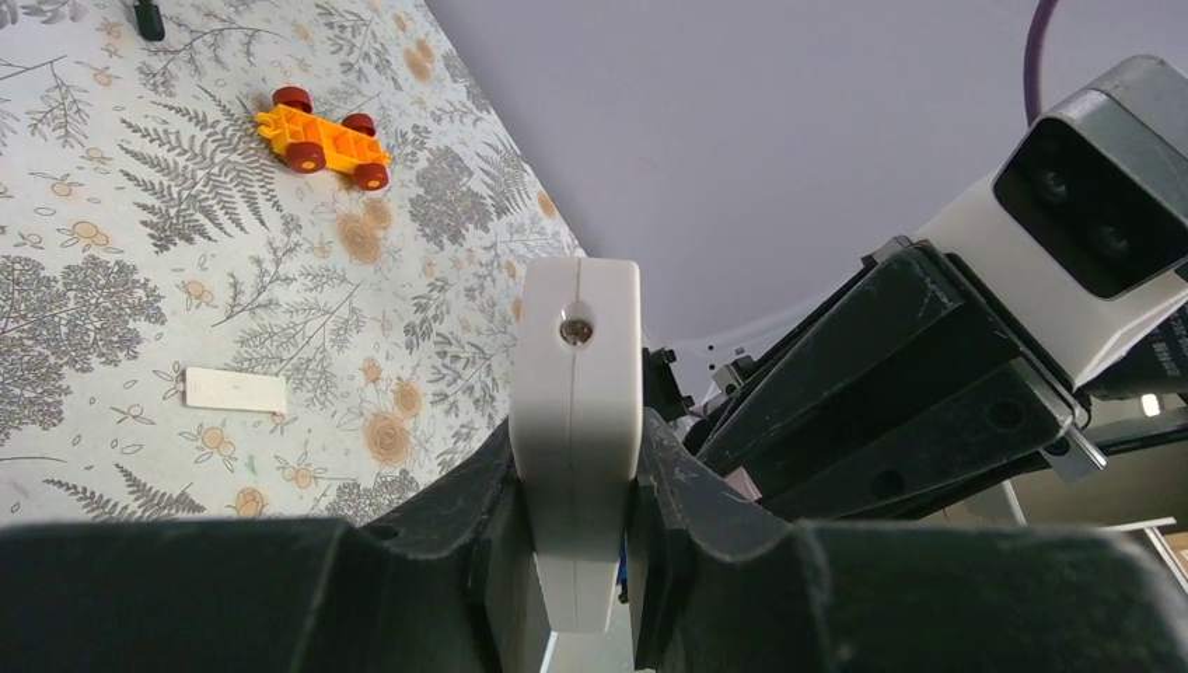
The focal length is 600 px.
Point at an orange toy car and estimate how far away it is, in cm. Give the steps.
Location: (320, 143)
Edges: (258, 114), (386, 164)
Span in the image = √((386 - 258)² + (164 - 114)²) = 137 px
Physical span ≈ 10.7 cm
Depth = focal length · physical span / span in the image = 600 · 10.7 / 137 = 46.9 cm
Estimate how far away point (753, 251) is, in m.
0.856
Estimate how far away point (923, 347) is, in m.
0.164
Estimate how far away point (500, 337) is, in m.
0.629
